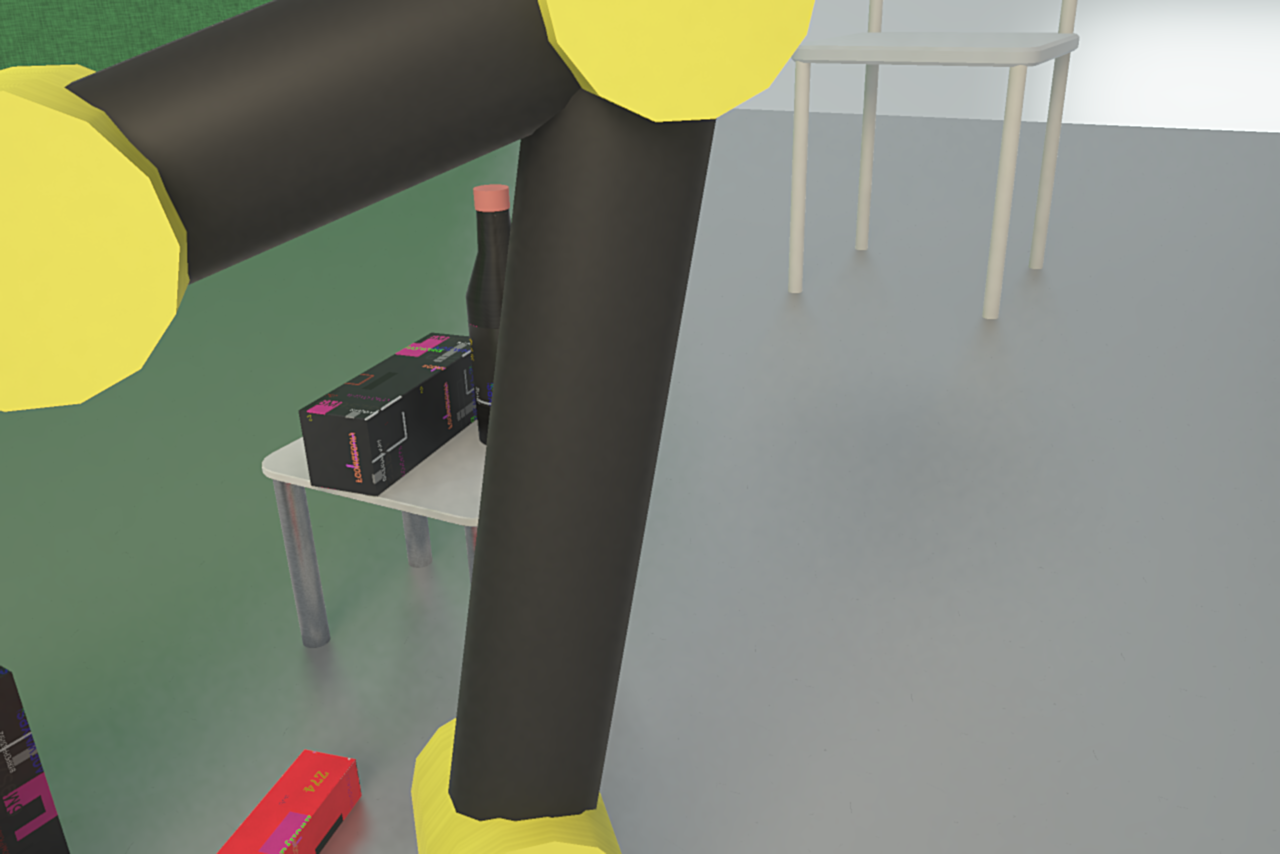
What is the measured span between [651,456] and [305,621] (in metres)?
0.63

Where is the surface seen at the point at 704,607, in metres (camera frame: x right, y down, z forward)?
(0.065, 0.182, 1.054)

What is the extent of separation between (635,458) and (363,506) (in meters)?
0.87

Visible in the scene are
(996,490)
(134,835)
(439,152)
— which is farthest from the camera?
(996,490)

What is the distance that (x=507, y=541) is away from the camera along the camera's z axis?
48.5 centimetres

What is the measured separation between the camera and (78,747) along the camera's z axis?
884 millimetres

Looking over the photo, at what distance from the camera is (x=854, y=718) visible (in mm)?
893

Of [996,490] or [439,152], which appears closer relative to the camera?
[439,152]

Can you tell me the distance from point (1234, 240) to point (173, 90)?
2512mm

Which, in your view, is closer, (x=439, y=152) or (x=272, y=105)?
(x=272, y=105)

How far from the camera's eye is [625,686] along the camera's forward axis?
94.1 centimetres

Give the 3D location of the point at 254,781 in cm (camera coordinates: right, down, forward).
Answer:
(-31.0, 28.5, 84.1)

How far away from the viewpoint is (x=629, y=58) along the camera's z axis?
38.5cm

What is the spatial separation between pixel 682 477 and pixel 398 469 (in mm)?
502

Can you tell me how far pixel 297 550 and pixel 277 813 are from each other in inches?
10.67

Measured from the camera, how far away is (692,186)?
43.9 cm

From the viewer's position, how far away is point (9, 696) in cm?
70.9

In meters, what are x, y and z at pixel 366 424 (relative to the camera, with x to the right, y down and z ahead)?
(-0.221, -0.002, 0.847)

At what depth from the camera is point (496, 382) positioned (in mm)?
481

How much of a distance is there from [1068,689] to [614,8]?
769 mm

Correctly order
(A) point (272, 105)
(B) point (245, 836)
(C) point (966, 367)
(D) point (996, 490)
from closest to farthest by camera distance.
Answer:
(A) point (272, 105) < (B) point (245, 836) < (D) point (996, 490) < (C) point (966, 367)

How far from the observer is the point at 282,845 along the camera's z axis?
72.8 cm

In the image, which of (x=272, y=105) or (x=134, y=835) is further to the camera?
(x=134, y=835)
